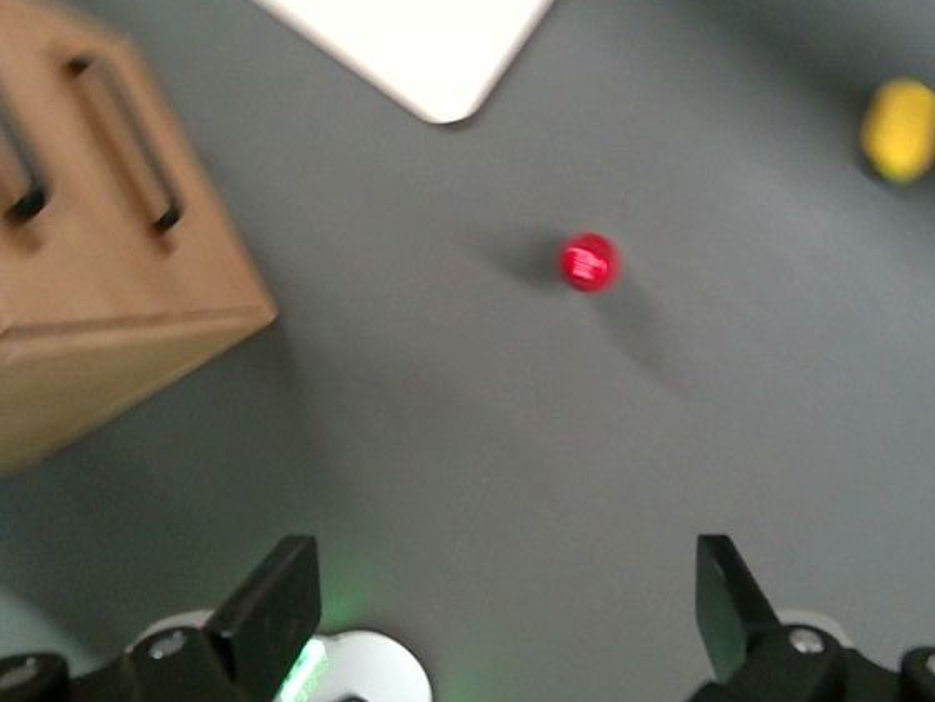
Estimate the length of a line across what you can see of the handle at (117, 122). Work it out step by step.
Physical span ~ 16.9 cm
Opposite edges: (82, 53), (171, 225)
Span in pixels = sqrt((171 - 82)**2 + (225 - 53)**2) = 194 px
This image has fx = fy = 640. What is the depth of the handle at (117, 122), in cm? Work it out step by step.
Depth = focal length * physical span / span in pixels = 640 * 16.9 / 194 = 55.8 cm
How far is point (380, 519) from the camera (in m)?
0.717
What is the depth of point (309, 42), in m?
0.666
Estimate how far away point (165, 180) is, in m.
0.570
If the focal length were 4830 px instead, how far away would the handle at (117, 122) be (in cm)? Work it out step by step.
Depth = focal length * physical span / span in pixels = 4830 * 16.9 / 194 = 420.8 cm
